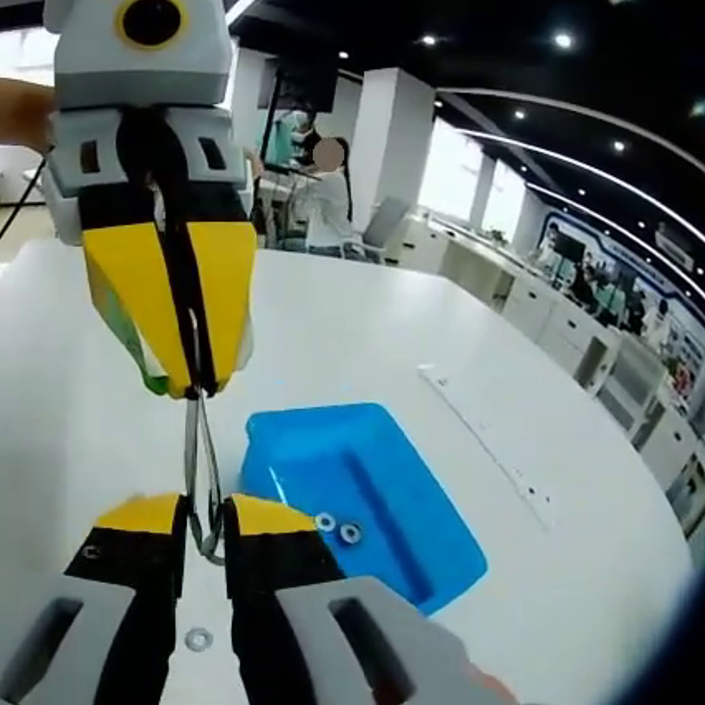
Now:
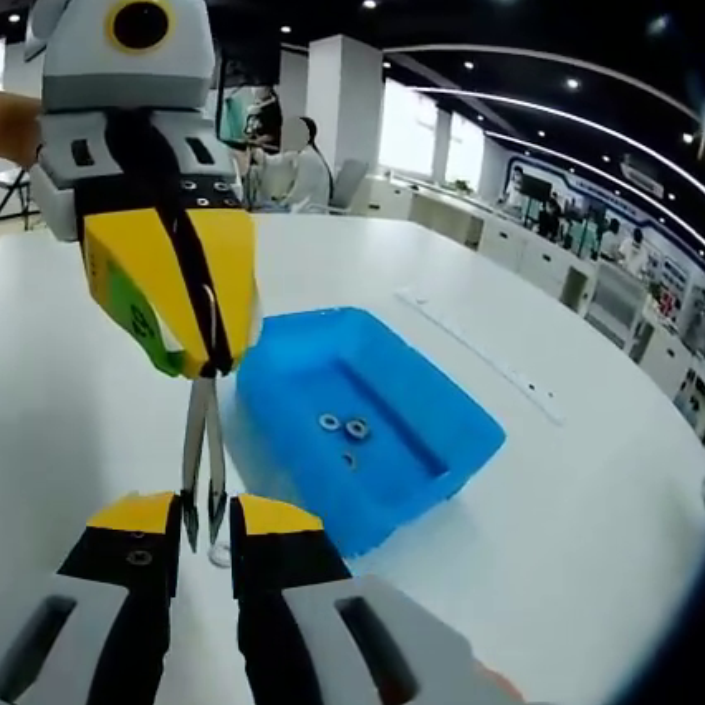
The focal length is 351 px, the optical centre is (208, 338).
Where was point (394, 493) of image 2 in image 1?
hidden
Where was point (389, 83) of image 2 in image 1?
[439, 123]
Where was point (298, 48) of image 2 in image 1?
[354, 76]
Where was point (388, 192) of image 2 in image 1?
[424, 235]
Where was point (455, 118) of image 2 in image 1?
[499, 165]
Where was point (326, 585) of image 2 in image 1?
on the gripper
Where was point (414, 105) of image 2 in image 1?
[460, 147]
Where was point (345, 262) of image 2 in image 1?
[372, 325]
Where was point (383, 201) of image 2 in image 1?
[418, 242]
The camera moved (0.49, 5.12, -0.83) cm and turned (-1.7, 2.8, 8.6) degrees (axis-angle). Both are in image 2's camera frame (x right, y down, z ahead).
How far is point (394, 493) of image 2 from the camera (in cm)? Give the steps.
Match in image 1: hidden, so can't triangulate
Depth ≈ 17.6 cm
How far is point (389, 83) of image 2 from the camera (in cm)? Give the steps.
Match in image 1: (439, 123)
Lens distortion: too large to triangulate
Depth ≈ 354.5 cm
